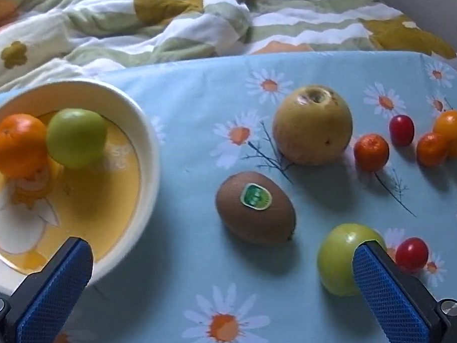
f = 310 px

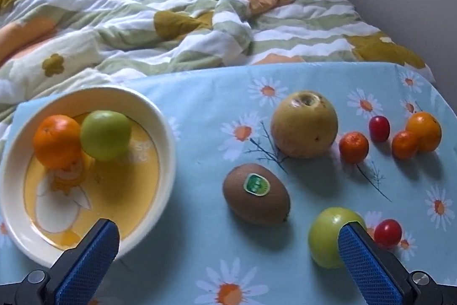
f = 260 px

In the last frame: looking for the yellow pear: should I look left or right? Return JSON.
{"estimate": "right"}
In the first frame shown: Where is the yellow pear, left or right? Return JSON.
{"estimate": "right"}
